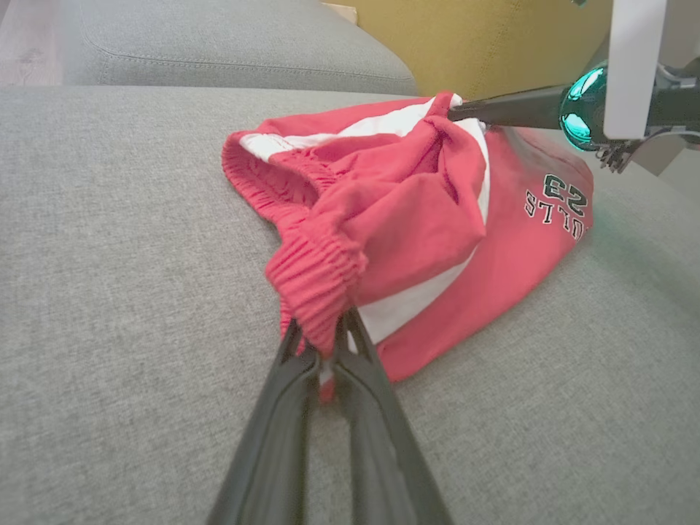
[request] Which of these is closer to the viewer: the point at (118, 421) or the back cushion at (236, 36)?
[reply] point at (118, 421)
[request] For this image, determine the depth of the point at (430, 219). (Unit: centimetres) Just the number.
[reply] 13.2
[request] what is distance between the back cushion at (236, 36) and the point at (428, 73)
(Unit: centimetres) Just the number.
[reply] 38.2
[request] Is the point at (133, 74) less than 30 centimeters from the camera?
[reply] no
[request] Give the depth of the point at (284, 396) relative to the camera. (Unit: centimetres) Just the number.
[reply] 6.8
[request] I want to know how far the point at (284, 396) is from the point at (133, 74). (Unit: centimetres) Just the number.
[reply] 50.1
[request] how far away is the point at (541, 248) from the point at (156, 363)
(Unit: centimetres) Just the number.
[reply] 20.9
